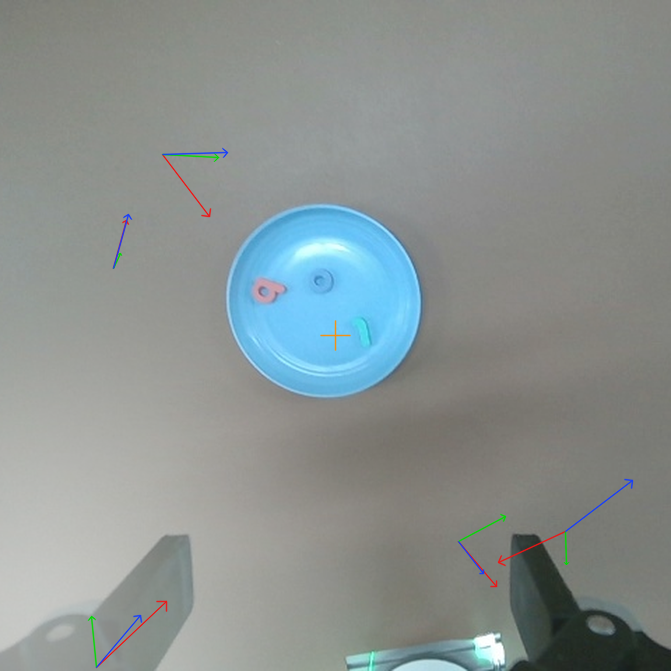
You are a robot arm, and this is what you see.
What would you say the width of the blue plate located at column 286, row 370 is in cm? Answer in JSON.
{"answer_cm": 19.9}
